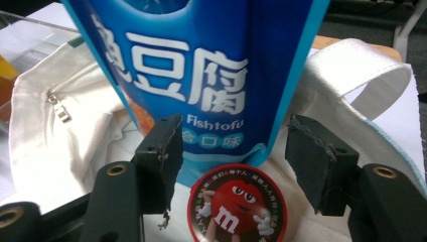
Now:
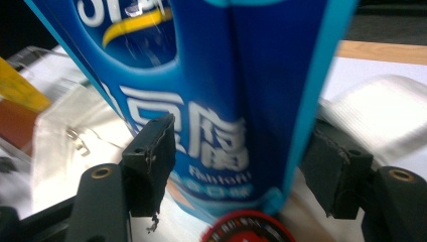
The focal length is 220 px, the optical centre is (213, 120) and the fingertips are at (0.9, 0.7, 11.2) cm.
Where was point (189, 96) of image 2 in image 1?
[197, 42]
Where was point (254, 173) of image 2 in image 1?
[245, 123]
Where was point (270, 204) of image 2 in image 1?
[254, 158]
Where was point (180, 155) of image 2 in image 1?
[179, 105]
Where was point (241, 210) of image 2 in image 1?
[229, 162]
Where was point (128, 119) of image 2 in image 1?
[129, 69]
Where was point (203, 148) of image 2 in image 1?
[204, 93]
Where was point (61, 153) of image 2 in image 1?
[41, 118]
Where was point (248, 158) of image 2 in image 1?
[244, 102]
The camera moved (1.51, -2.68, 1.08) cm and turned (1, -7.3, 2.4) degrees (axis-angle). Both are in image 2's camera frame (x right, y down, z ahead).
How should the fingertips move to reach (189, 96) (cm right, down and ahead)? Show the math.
Same point in image 1: (197, 42)
Lens distortion: small
With the camera's turn undone = (197, 42) rotated by (-1, 7.3, -2.4) degrees = (222, 47)
Disparity in y = 47 − 96 = -49 px
Pixels from centre = 47 − 120 = -73 px
Depth = (focal length × move down − pixels from centre × move ahead) / disparity = (220 × (-2.68) − (-73) × 1.08) / (-49) = (-589.6 − (-78.84)) / (-49) = -510.76 / (-49) = 10.4 cm
Right of the camera = (x − centre x) × depth / focal length = (189 − 213) × 10.4 / 220 = -1.1 cm
Down from the camera = (y − centre y) × depth / focal length = (96 − 120) × 10.4 / 220 = -1.1 cm
Offset = (right, down, depth) − fingertips = (-1.1, -1.1, 10.4) − (0.9, 0.7, 11.2) = (-2.0, -1.8, -0.8) cm
Between the fingers? no
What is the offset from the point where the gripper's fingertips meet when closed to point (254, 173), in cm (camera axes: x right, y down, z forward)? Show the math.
Same point in image 1: (245, 123)
Lens distortion: small
With the camera's turn undone = (245, 123) rotated by (-1, 7.3, -2.4) degrees = (275, 125)
Disparity in y = 125 − 173 = -48 px
Pixels from centre = 125 − 120 = 5 px
Depth = (focal length × move down − pixels from centre × move ahead) / disparity = (220 × (-2.68) − 5 × 1.08) / (-48) = (-589.6 − 5.4) / (-48) = -595 / (-48) = 12.4 cm
Right of the camera = (x − centre x) × depth / focal length = (254 − 213) × 12.4 / 220 = 2.3 cm
Down from the camera = (y − centre y) × depth / focal length = (173 − 120) × 12.4 / 220 = 3.0 cm
Offset = (right, down, depth) − fingertips = (2.3, 3.0, 12.4) − (0.9, 0.7, 11.2) = (1.4, 2.3, 1.2) cm
Between the fingers? no
